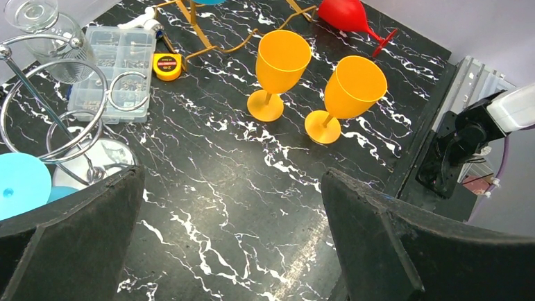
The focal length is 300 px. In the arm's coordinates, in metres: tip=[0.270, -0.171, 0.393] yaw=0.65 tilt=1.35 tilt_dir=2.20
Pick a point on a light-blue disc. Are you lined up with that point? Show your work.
Light-blue disc: pixel (5, 188)
Where the gripper would land, going straight down: (206, 253)
Offset right in the picture ≈ -0.187 m
Offset up in the picture ≈ 0.027 m
Picture right, in the arm's axes = (cos(yaw), sin(yaw)) = (cos(0.65), sin(0.65)) = (0.796, 0.605)
Picture up, in the arm's axes = (-sin(yaw), cos(yaw)) = (-0.605, 0.796)
Move = offset right × picture right + offset up × picture up = -0.187 × (0.796, 0.605) + 0.027 × (-0.605, 0.796) = (-0.165, -0.092) m
Target = tip + move = (0.270, -0.171) + (-0.165, -0.092) = (0.105, -0.263) m
Distance to move = √((-0.165)² + (-0.092)²) = 0.189 m
Lined up (within 0.02 m)? 0.189 ≥ 0.02, so no
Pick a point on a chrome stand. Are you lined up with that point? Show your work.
Chrome stand: pixel (99, 166)
Where the gripper would land, going straight down: (206, 253)
Offset right in the picture ≈ -0.187 m
Offset up in the picture ≈ 0.134 m
Picture right, in the arm's axes = (cos(yaw), sin(yaw)) = (cos(0.65), sin(0.65)) = (0.796, 0.605)
Picture up, in the arm's axes = (-sin(yaw), cos(yaw)) = (-0.605, 0.796)
Move = offset right × picture right + offset up × picture up = -0.187 × (0.796, 0.605) + 0.134 × (-0.605, 0.796) = (-0.230, -0.006) m
Target = tip + move = (0.270, -0.171) + (-0.230, -0.006) = (0.040, -0.177) m
Distance to move = √((-0.230)² + (-0.006)²) = 0.230 m
Lined up (within 0.02 m)? 0.230 ≥ 0.02, so no
